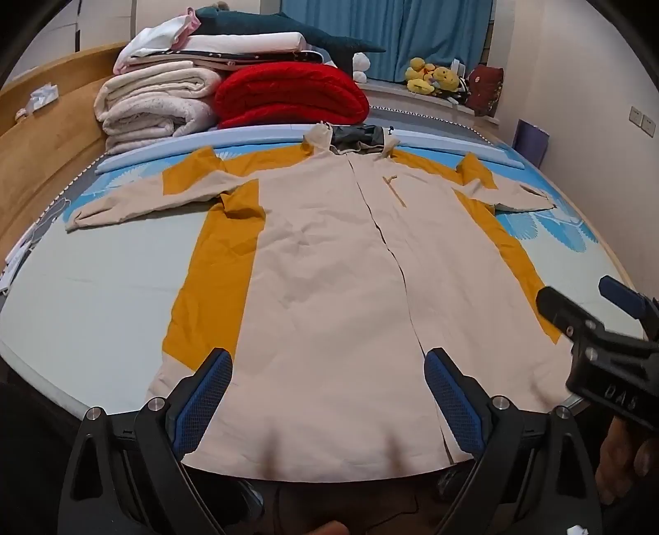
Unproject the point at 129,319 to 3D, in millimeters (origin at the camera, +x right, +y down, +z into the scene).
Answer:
(-274, 54, 269)

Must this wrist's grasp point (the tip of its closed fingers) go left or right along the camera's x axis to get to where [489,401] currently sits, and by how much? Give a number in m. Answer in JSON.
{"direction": "right", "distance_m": 0.056}

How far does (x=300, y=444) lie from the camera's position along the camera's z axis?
0.199 metres

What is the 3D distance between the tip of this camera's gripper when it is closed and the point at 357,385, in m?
0.137

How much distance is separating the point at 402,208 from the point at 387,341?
11.11 inches

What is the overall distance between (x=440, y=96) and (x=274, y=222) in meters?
1.479

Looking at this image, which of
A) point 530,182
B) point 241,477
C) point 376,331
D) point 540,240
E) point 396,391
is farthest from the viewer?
point 530,182

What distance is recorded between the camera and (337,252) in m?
0.361

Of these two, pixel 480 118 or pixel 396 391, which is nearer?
pixel 396 391

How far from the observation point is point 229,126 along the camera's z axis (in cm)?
73.7

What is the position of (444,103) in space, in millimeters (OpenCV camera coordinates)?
(663, -1015, 1078)

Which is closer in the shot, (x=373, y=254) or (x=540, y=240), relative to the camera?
(x=373, y=254)

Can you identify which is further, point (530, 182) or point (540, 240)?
point (530, 182)

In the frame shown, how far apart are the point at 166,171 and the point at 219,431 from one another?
61.8cm

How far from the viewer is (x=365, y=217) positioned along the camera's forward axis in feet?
1.400

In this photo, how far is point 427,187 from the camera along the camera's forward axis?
0.540 metres

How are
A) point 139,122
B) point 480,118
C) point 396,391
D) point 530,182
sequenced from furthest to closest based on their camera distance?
point 480,118 → point 530,182 → point 139,122 → point 396,391

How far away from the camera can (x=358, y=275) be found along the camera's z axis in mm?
336

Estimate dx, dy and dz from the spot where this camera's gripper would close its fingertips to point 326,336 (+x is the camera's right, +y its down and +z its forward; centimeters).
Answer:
(-0.1, 2.7, 14.8)

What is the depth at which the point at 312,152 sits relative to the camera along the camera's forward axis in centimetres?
58.7

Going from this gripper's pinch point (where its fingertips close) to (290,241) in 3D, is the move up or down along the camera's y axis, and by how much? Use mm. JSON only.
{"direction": "up", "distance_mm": 90}

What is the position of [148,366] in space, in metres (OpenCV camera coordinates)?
(-0.211, 0.101, 0.233)

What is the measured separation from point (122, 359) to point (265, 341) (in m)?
0.198

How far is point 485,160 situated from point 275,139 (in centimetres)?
81.1

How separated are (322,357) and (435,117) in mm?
1495

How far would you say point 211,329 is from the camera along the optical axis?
26.3cm

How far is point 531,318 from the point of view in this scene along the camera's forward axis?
0.997 feet
